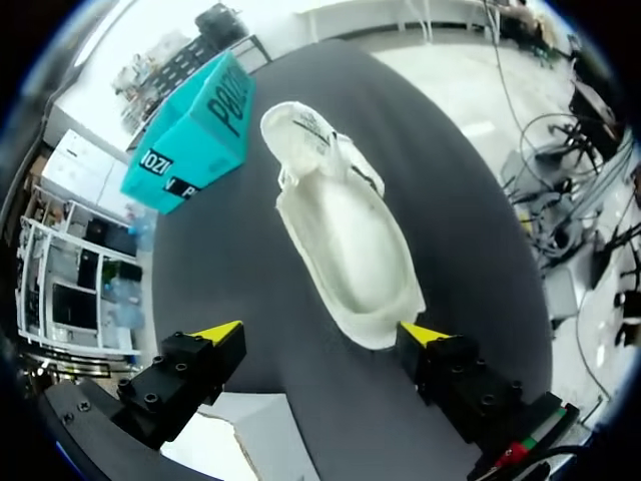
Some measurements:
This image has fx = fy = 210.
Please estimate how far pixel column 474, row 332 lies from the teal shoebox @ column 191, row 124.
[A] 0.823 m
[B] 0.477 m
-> B
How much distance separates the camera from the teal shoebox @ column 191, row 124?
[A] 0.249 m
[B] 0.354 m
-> A
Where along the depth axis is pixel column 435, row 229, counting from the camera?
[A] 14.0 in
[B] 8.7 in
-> B
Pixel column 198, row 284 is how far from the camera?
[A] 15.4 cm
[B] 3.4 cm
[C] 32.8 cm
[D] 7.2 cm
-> C
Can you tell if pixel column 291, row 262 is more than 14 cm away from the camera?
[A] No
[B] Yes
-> B
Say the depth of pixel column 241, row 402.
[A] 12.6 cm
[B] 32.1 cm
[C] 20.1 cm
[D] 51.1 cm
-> C
